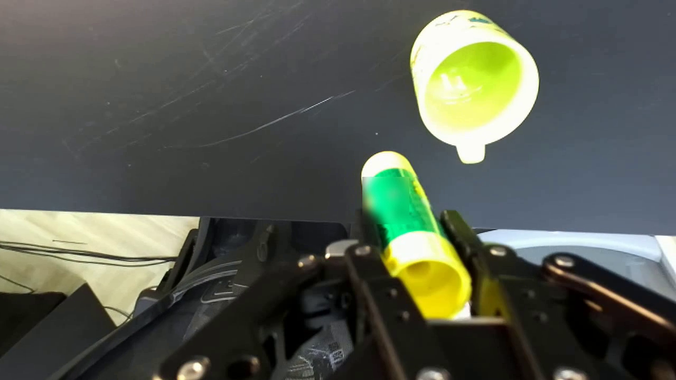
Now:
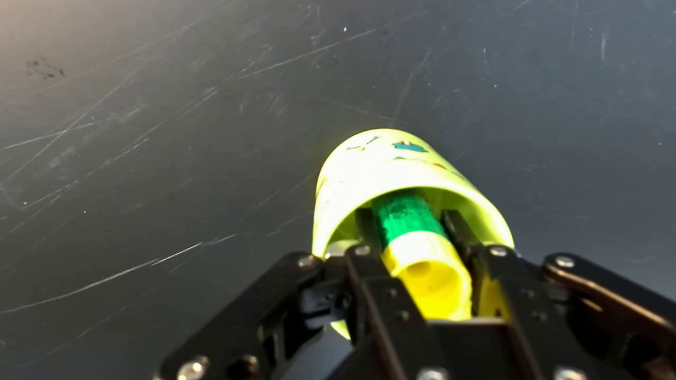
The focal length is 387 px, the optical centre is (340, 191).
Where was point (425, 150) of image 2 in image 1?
[490, 23]
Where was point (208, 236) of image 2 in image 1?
[337, 92]
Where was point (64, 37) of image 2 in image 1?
out of view
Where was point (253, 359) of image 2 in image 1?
on the gripper
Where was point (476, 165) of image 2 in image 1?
[525, 36]
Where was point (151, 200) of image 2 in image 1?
[302, 67]
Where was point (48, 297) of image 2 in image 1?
[236, 135]
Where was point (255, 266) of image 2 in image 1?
[366, 113]
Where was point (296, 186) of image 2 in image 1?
[397, 55]
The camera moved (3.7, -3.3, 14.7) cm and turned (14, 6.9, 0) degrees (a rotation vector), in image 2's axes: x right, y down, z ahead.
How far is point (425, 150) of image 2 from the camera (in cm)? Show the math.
Same point in image 1: (490, 23)
Lens distortion: small
Corrected for the turn = (490, 23) rotated by (-14, -6.9, 0) degrees = (430, 130)
Disparity in y = 130 - 150 = -20 px
Pixels from centre = 130 - 191 = -61 px
Depth = (focal length * move down - pixels from centre * move ahead) / disparity = (387 * (-3.3) - (-61) * 14.7) / (-20) = (-1277.1 - (-896.7)) / (-20) = -380.4 / (-20) = 19.0 cm
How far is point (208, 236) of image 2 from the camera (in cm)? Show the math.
Same point in image 1: (337, 92)
Lens distortion: small
Corrected for the turn = (337, 92) rotated by (-14, -6.9, 0) degrees = (291, 188)
Disparity in x = 291 - 208 = 83 px
Pixels from centre = 291 - 340 = -49 px
Depth = (focal length * move right - pixels from centre * move ahead) / disparity = (387 * 3.7 - (-49) * 14.7) / 83 = (1431.9 - (-720.3)) / 83 = 2152.2 / 83 = 25.9 cm
